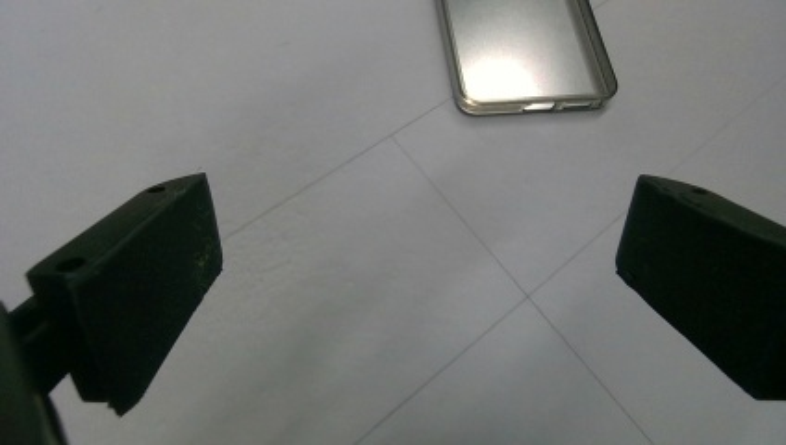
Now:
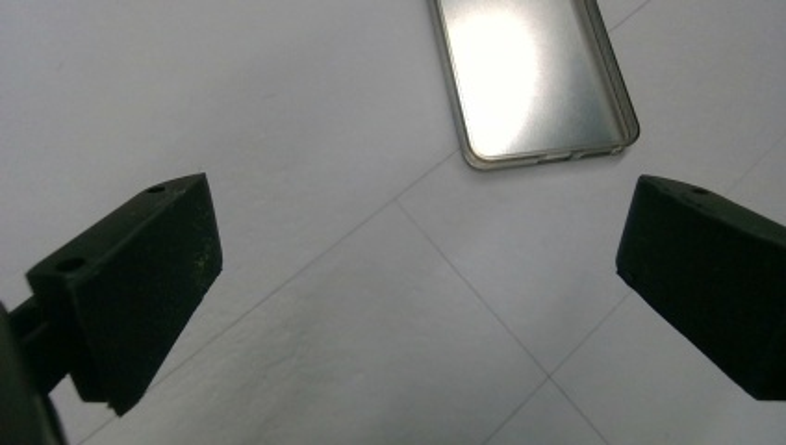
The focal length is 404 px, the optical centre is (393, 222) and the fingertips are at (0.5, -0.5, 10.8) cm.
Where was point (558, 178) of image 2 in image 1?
[543, 127]
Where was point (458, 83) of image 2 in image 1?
[454, 38]
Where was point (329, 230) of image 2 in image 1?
[329, 158]
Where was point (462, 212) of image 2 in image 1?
[453, 149]
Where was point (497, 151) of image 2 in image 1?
[487, 96]
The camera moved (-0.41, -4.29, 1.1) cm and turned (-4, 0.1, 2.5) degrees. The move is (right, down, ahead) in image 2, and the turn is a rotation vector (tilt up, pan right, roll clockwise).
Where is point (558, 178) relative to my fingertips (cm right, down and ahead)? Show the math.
Match in image 1: (543, 127)
Lens distortion: small
Without the rotation = (543, 127) rotated by (4, -0.1, -2.5) degrees = (540, 90)
Parallax in y = 90 - 178 = -88 px
Pixels from centre = 90 - 222 = -132 px
Depth = (focal length * move down - pixels from centre * move ahead) / parallax = (404 * (-4.29) - (-132) * 1.1) / (-88) = (-1733.16 - (-145.2)) / (-88) = -1587.96 / (-88) = 18.0 cm
Right of the camera = (x - centre x) * depth / focal length = (558 - 393) * 18.0 / 404 = 7.4 cm
Down from the camera = (y - centre y) * depth / focal length = (178 - 222) * 18.0 / 404 = -2.0 cm
Offset = (right, down, depth) - fingertips = (7.4, -2.0, 18.0) - (0.5, -0.5, 10.8) = (6.9, -1.5, 7.2) cm
Between the fingers? no
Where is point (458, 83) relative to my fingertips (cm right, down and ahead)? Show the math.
Match in image 1: (454, 38)
Lens distortion: small
Without the rotation = (454, 38) rotated by (4, -0.1, -2.5) degrees = (446, 0)
Parallax in y = 0 - 83 = -83 px
Pixels from centre = 0 - 222 = -222 px
Depth = (focal length * move down - pixels from centre * move ahead) / parallax = (404 * (-4.29) - (-222) * 1.1) / (-83) = (-1733.16 - (-244.2)) / (-83) = -1488.96 / (-83) = 17.9 cm
Right of the camera = (x - centre x) * depth / focal length = (458 - 393) * 17.9 / 404 = 2.9 cm
Down from the camera = (y - centre y) * depth / focal length = (83 - 222) * 17.9 / 404 = -6.2 cm
Offset = (right, down, depth) - fingertips = (2.9, -6.2, 17.9) - (0.5, -0.5, 10.8) = (2.4, -5.7, 7.1) cm
Between the fingers? no
